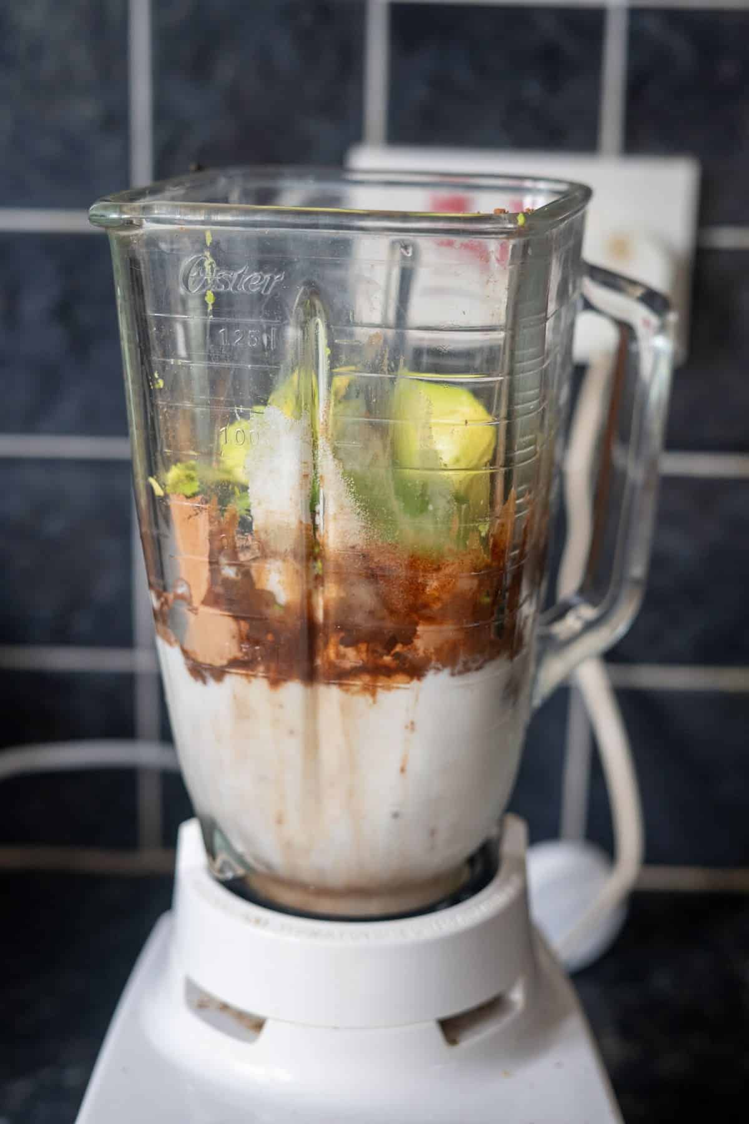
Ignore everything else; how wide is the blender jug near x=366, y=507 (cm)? 13.3 cm
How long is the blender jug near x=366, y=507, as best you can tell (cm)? 18.9 cm
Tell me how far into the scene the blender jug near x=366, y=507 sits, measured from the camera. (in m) 0.441 m
